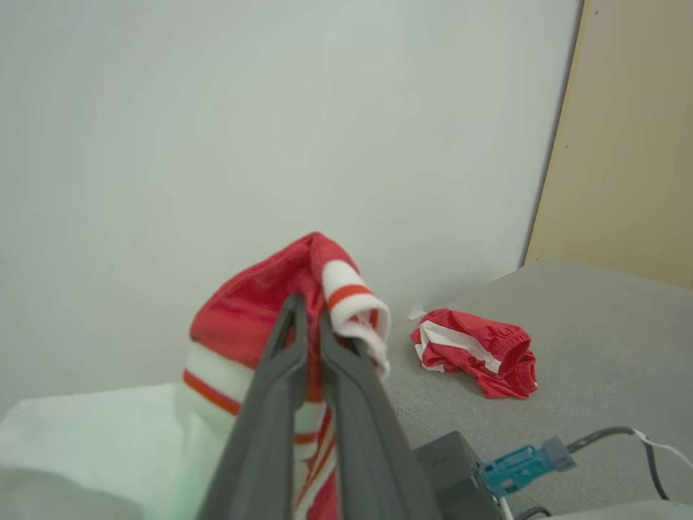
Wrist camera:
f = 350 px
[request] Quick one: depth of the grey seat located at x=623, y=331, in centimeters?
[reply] 75.1 centimeters.
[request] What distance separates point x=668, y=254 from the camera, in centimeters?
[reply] 133.2 centimeters.
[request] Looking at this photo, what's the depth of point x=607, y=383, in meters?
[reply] 0.598 meters.
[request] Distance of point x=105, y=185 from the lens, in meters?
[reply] 0.501 meters.
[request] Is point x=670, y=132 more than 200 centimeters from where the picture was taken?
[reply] Nope.
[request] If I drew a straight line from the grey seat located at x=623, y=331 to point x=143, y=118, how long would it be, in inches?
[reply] 38.3 inches.
